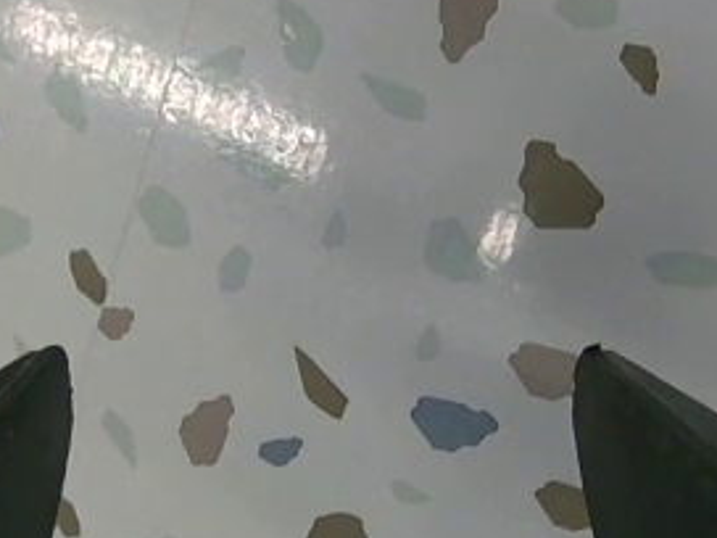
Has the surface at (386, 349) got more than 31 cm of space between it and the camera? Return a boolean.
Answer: false
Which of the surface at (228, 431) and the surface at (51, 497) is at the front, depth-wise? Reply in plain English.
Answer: Depth-wise, of the surface at (228, 431) and the surface at (51, 497), the nearer is the surface at (51, 497).
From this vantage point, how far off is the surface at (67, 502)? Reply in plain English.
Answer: The surface at (67, 502) is at a depth of 27 cm.
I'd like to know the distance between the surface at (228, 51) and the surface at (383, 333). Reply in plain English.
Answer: Straight-line distance, the surface at (228, 51) to the surface at (383, 333): 7 cm.
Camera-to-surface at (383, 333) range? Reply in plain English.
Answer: Seen from the camera, the surface at (383, 333) lies at a depth of 23 cm.
